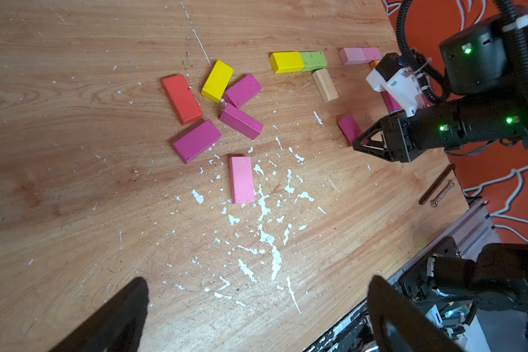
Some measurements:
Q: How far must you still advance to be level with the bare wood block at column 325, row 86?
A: Roughly 14.7 in ahead of the tips.
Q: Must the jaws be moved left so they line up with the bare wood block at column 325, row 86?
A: Nope.
